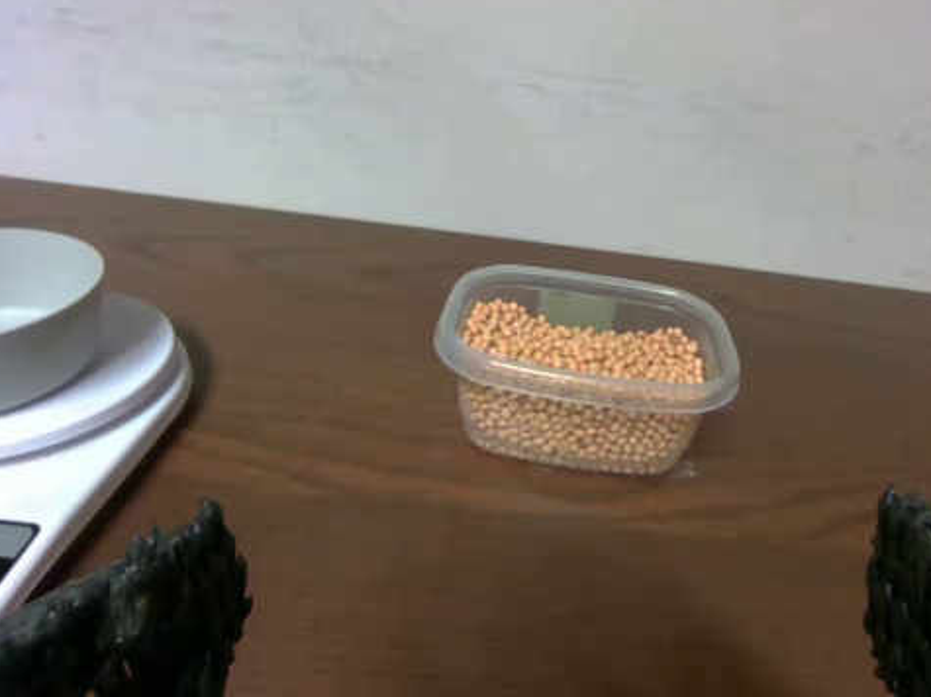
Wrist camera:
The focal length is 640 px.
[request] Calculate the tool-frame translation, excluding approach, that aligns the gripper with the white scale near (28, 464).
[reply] left by 9.0 inches and down by 3.7 inches
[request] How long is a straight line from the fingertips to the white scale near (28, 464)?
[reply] 11.6 inches
